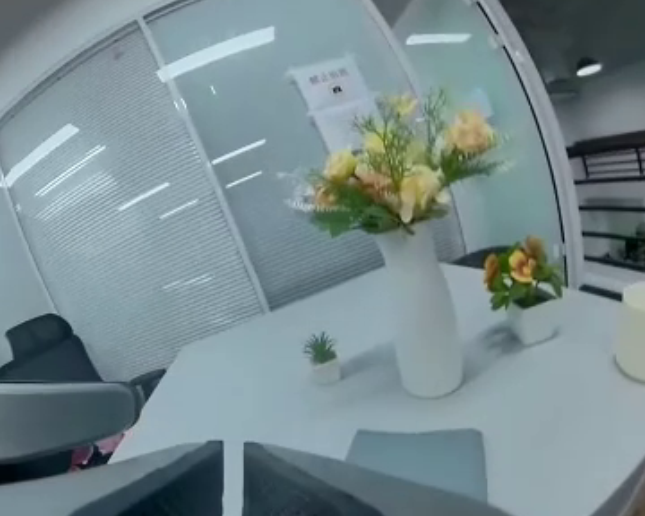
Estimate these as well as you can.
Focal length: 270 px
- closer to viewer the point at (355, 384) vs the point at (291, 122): The point at (355, 384)
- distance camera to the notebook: 23.9 cm
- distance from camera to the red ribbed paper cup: Not in view
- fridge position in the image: Fridge not visible
